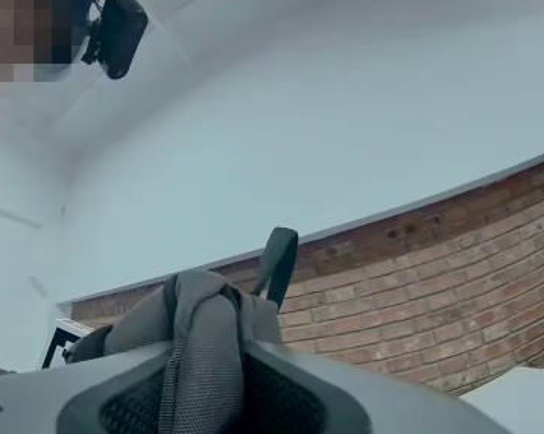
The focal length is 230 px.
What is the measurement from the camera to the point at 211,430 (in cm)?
6.8

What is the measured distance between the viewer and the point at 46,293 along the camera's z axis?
129.9 cm

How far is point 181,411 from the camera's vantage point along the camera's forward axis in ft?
0.22

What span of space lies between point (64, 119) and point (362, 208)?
2627 mm

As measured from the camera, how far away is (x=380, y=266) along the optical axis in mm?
867

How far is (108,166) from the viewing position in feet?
5.30

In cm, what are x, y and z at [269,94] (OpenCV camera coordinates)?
(0.6, -68.5, 122.9)

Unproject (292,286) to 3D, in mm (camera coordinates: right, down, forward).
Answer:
(91, 287, 947)

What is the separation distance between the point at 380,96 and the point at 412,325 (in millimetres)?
964

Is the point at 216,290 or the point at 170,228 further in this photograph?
the point at 170,228

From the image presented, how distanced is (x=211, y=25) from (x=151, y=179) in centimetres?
127.8

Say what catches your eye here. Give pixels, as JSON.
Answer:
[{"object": "mesh strap", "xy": [192, 396]}]

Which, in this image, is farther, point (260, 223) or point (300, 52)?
point (300, 52)

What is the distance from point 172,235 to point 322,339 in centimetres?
86.5

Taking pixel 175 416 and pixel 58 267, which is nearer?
pixel 175 416

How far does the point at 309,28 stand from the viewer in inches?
53.01

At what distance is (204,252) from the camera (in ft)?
3.33

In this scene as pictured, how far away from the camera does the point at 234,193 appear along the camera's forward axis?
1.07 meters
